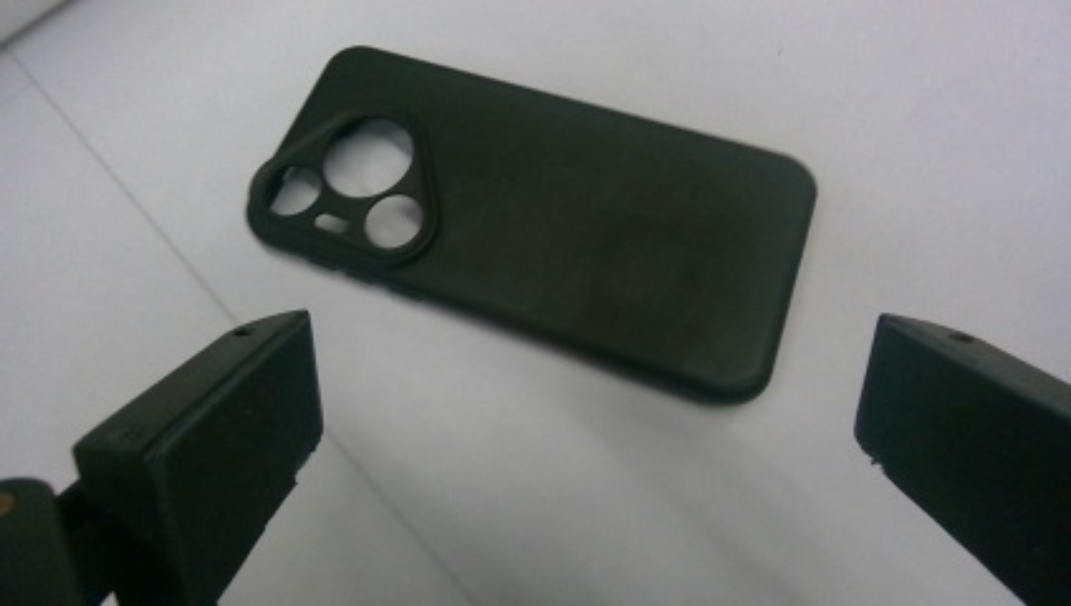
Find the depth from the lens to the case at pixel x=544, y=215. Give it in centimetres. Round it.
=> Estimated at 16 centimetres.
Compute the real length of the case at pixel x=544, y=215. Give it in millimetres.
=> Around 166 millimetres long.
